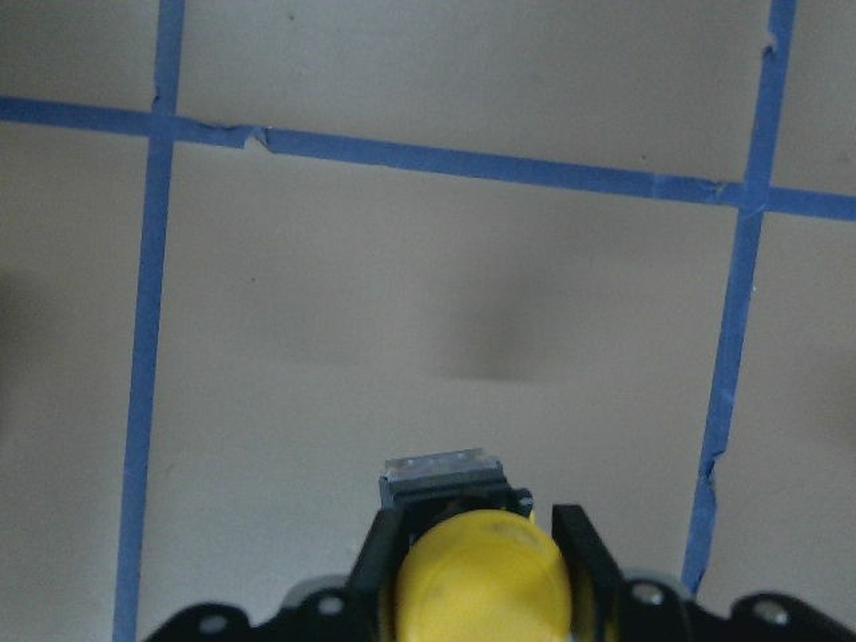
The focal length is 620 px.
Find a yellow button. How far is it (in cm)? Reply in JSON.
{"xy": [483, 575], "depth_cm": 13.8}
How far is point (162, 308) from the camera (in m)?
0.260
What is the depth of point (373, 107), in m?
0.251
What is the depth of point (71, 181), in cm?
25.6
